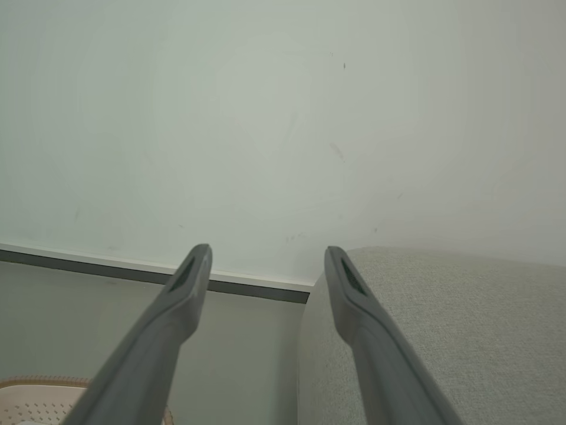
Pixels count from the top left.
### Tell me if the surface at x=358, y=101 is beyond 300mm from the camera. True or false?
True

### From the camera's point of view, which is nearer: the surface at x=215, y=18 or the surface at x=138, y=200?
When the surface at x=215, y=18 and the surface at x=138, y=200 are compared by distance to the camera, the closer is the surface at x=215, y=18.

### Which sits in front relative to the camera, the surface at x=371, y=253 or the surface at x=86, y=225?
Between the surface at x=371, y=253 and the surface at x=86, y=225, the one closer to the camera is the surface at x=371, y=253.

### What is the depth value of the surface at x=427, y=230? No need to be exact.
The camera is separated from the surface at x=427, y=230 by 697mm.

